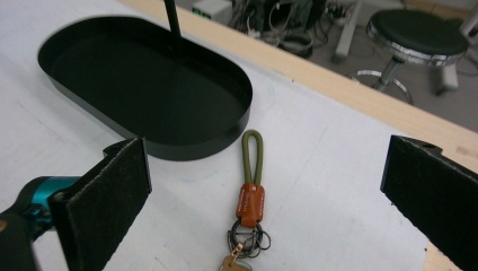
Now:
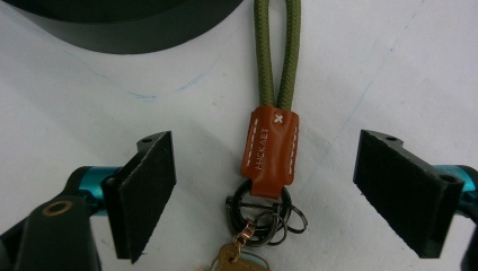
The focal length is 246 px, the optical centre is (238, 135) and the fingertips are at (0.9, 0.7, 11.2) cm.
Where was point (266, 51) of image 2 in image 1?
[247, 159]
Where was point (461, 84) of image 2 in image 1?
[343, 175]
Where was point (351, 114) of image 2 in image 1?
[291, 189]
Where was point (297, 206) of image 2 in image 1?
[266, 231]
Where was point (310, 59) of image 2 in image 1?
[269, 164]
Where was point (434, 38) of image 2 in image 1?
[327, 156]
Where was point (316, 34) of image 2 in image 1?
[271, 153]
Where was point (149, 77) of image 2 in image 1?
[190, 172]
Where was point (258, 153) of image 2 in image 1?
[244, 203]
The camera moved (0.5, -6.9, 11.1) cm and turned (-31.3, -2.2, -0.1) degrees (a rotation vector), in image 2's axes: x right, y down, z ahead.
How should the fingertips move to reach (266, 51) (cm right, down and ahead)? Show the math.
Match in image 1: (247, 159)
Lens distortion: small
Without the rotation = (247, 159) rotated by (31.3, 2.2, 0.1) degrees = (258, 16)
Shift in y = 16 − 51 = -35 px
Pixels from centre = 16 − 135 = -119 px
Depth = (focal length × move down − pixels from centre × move ahead) ÷ shift = (246 × (-6.9) − (-119) × 11.1) ÷ (-35) = (-1697.4 − (-1320.9)) ÷ (-35) = -376.5 ÷ (-35) = 10.8 cm
Right of the camera = (x − centre x) × depth ÷ focal length = (266 − 238) × 10.8 ÷ 246 = 1.2 cm
Down from the camera = (y − centre y) × depth ÷ focal length = (51 − 135) × 10.8 ÷ 246 = -3.7 cm
From the fingertips = (right, down, depth) − fingertips = (1.2, -3.7, 10.8) − (0.9, 0.7, 11.2) = (0.3, -4.4, -0.4) cm
Between the fingers? no
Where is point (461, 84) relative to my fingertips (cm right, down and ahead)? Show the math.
Match in image 1: (343, 175)
Lens distortion: small
Without the rotation = (343, 175) rotated by (31.3, 2.2, 0.1) degrees = (362, 35)
Shift in x = 362 − 461 = -99 px
Pixels from centre = 362 − 238 = 124 px
Depth = (focal length × move right − pixels from centre × move ahead) ÷ shift = (246 × 0.5 − 124 × 11.1) ÷ (-99) = (123 − 1376.4) ÷ (-99) = -1253.4 ÷ (-99) = 12.7 cm
Right of the camera = (x − centre x) × depth ÷ focal length = (461 − 238) × 12.7 ÷ 246 = 11.5 cm
Down from the camera = (y − centre y) × depth ÷ focal length = (84 − 135) × 12.7 ÷ 246 = -2.6 cm
From the fingertips = (right, down, depth) − fingertips = (11.5, -2.6, 12.7) − (0.9, 0.7, 11.2) = (10.6, -3.3, 1.5) cm
Between the fingers? no
